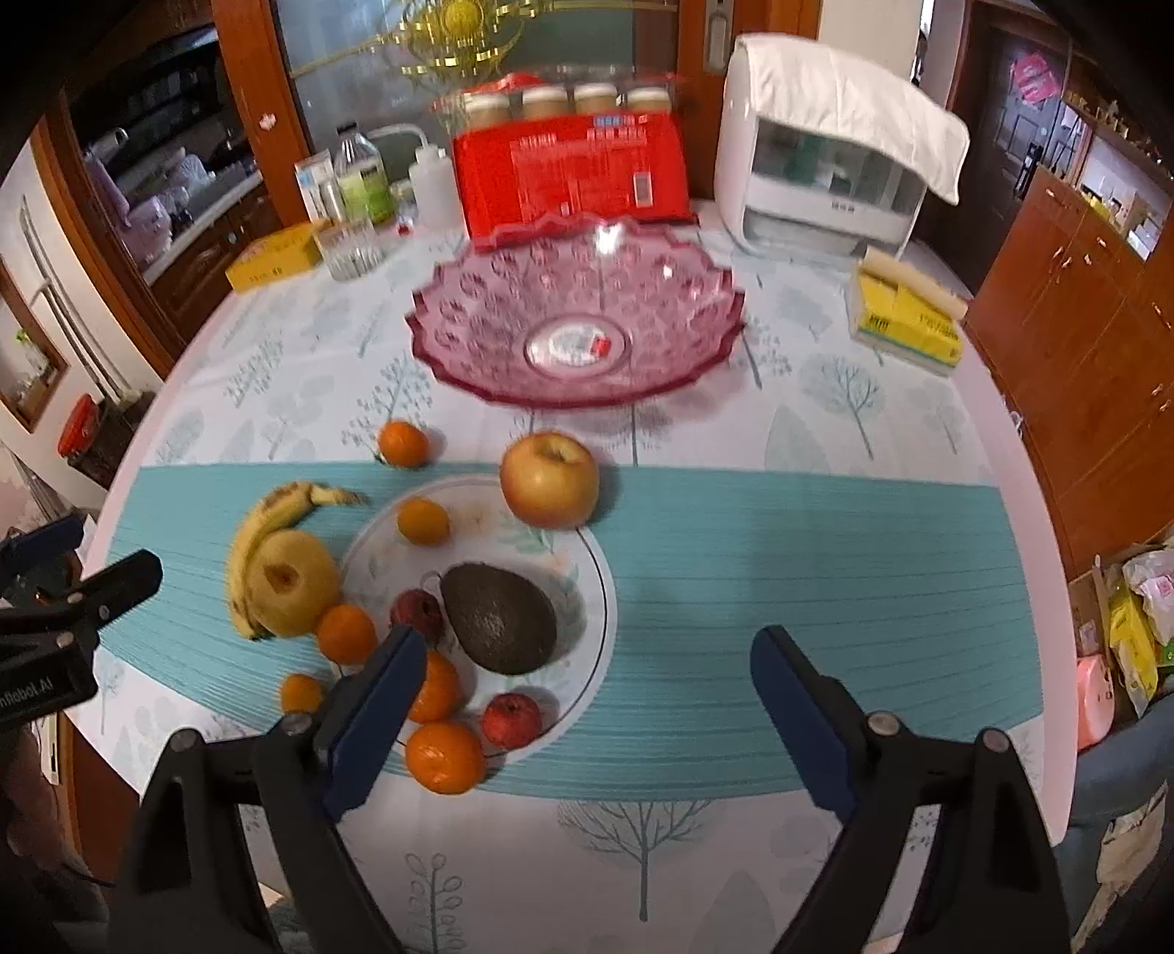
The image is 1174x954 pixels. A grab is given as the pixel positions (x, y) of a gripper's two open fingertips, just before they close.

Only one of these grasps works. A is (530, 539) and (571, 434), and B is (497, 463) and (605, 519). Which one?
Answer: B

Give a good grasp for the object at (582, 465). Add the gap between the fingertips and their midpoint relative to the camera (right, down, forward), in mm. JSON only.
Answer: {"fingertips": [[493, 500], [608, 469]], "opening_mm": 78, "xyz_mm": [-25, -13, 291]}

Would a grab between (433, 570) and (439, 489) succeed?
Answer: Yes

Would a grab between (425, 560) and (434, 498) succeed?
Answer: Yes

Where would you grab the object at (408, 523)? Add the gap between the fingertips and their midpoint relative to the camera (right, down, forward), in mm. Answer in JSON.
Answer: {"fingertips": [[412, 576], [445, 485]], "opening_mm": 72, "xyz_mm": [-113, 17, 303]}

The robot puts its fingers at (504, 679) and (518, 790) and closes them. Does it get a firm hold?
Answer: No

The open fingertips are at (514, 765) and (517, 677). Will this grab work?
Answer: No

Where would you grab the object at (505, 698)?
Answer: [[463, 700], [571, 738]]

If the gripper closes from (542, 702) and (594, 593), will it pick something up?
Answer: No

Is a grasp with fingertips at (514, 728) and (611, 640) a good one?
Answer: No

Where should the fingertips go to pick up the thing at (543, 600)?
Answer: [[445, 644], [562, 588]]

